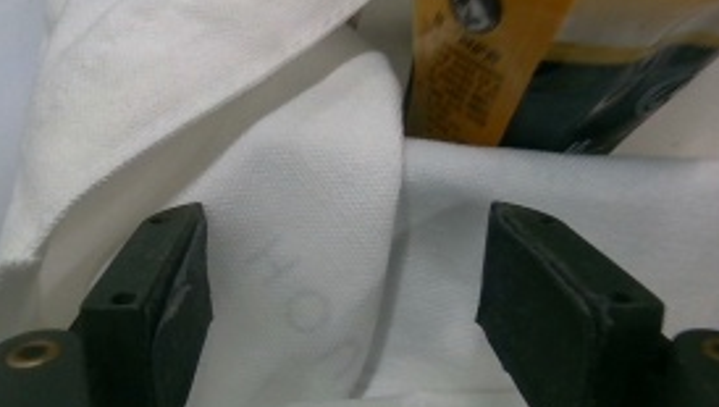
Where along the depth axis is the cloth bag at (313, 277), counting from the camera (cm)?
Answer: 11.7
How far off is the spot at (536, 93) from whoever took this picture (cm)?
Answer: 10.2
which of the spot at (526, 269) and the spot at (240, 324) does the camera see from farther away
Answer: spot at (240, 324)
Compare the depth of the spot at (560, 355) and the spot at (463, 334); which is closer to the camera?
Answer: spot at (560, 355)
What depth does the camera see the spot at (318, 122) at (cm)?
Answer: 12.9
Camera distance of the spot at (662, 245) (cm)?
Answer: 12.2
